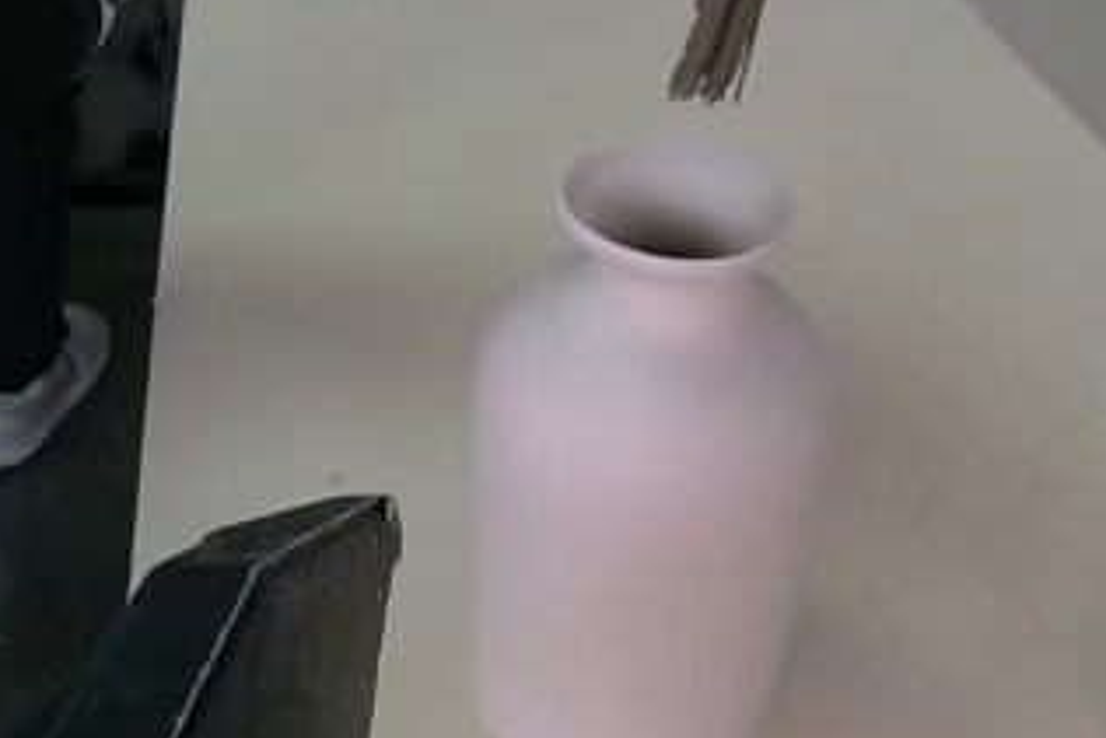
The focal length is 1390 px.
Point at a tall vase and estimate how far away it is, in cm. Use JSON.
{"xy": [652, 382], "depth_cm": 25.7}
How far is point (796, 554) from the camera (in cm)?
28.9
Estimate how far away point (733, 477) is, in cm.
26.2
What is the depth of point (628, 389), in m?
0.258
